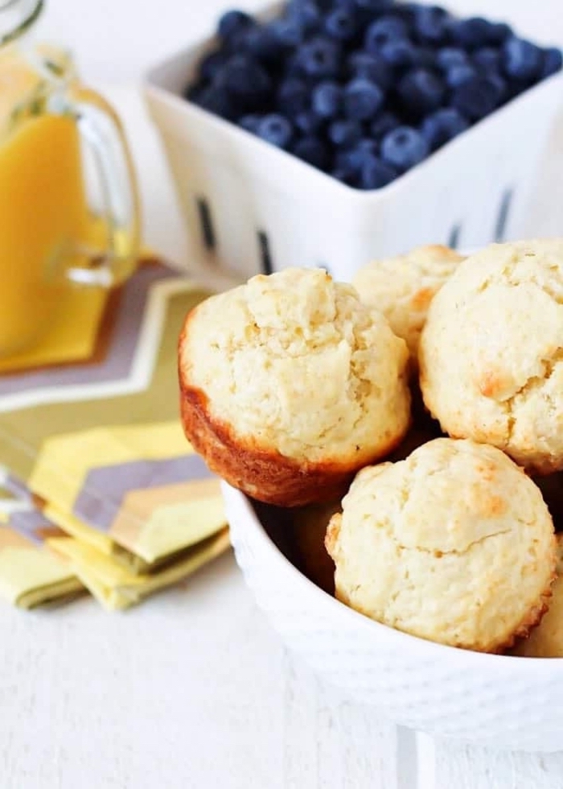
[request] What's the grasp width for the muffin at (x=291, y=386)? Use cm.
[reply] 6.7 cm
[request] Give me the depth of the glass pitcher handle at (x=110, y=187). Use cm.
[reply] 62.0 cm
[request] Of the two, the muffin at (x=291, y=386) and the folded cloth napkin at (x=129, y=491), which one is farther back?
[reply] The folded cloth napkin
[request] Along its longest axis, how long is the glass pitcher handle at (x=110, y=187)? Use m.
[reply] 0.079 m
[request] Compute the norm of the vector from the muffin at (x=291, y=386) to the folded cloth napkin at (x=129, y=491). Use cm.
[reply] 13.4 cm
